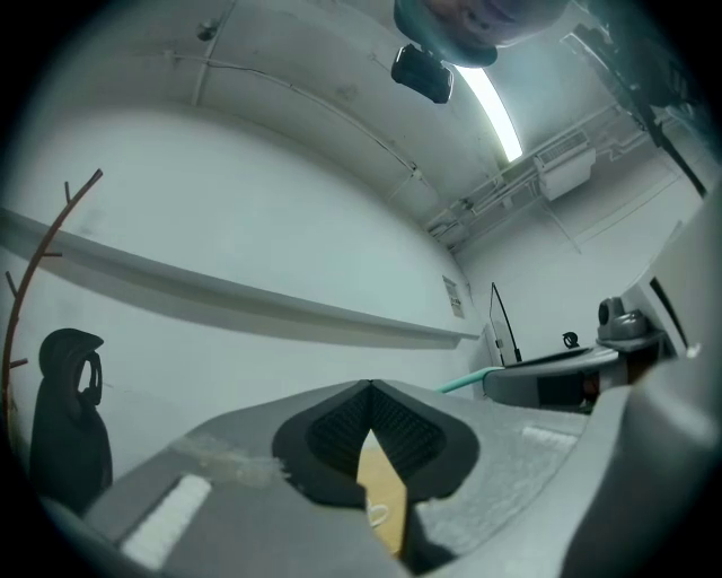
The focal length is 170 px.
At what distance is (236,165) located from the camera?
2.469 ft

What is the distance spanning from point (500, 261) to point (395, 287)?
201.9 centimetres

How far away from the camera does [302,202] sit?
3.194ft

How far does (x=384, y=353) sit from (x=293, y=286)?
704 mm

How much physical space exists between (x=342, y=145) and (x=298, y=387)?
6.596 ft

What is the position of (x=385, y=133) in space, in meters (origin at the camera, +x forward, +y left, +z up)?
(1.391, -0.234, 1.629)

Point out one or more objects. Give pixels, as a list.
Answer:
- table [384,487]

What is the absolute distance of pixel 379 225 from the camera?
1464 millimetres

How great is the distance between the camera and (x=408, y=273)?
4.618ft

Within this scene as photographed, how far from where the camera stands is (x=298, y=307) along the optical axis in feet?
2.573

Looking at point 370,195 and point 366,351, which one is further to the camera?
point 370,195

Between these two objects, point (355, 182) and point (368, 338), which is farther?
point (355, 182)

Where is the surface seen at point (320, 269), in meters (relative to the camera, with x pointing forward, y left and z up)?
(0.849, 0.212, 0.108)

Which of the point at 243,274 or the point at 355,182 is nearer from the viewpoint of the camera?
the point at 243,274

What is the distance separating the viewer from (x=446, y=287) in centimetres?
185.1

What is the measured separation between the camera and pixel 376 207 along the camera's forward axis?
5.248 feet

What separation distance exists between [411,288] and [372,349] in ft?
1.923

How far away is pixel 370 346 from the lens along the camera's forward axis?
40.18 inches
